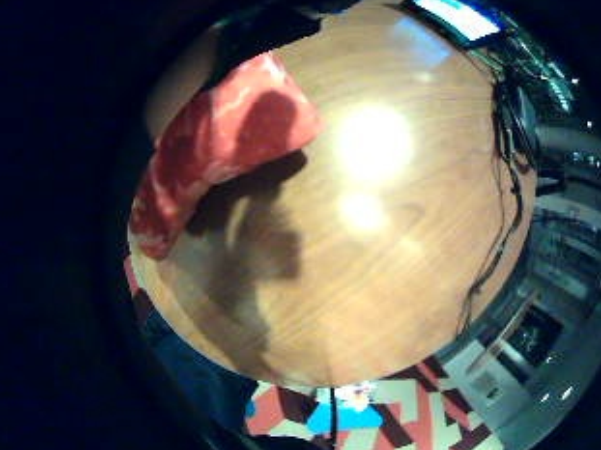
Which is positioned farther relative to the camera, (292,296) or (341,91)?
(292,296)

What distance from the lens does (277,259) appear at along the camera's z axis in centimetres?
11.1

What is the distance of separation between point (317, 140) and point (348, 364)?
0.720 feet

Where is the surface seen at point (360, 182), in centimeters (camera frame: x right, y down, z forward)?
(3.7, -2.8, 9.4)

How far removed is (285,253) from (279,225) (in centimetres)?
2.0

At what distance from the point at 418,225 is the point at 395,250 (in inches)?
1.07

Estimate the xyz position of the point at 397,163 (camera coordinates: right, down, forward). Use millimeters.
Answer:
(63, -44, 88)

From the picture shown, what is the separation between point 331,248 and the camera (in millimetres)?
106

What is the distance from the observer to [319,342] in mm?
125

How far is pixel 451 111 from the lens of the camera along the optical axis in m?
0.067

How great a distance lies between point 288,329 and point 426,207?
0.510 feet

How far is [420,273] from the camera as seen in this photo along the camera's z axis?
103 mm

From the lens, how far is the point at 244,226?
0.354 ft

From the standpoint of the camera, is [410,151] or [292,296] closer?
[410,151]

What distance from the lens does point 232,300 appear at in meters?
0.122

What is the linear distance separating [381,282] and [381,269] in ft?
0.042

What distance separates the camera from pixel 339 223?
0.332 feet

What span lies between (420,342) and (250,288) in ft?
0.676

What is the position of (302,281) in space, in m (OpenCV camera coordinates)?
(0.000, 0.041, 0.113)

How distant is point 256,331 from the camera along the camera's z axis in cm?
12.8
